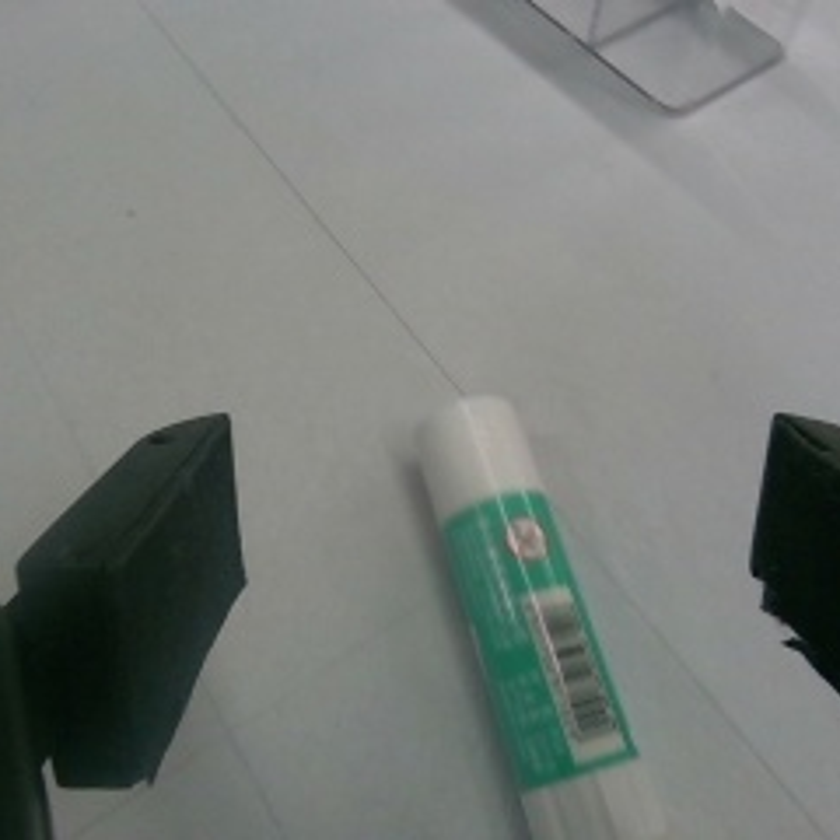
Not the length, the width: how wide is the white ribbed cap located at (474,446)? 2.4 cm
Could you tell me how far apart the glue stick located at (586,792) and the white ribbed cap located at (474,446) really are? 7.3 cm
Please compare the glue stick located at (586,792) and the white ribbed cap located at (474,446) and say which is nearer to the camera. the glue stick
